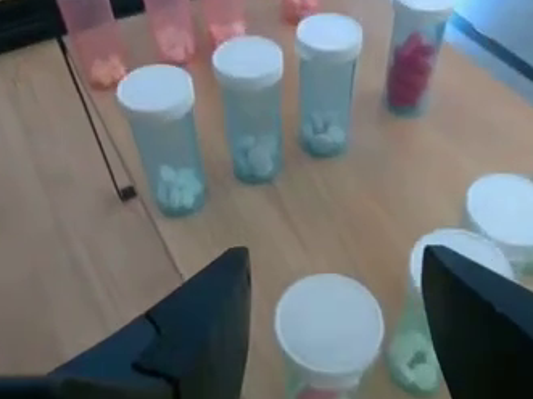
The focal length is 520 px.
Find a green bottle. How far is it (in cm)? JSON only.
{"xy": [329, 349], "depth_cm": 12.1}
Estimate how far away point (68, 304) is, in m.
0.356
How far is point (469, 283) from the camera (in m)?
0.085
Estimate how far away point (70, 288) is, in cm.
36.5
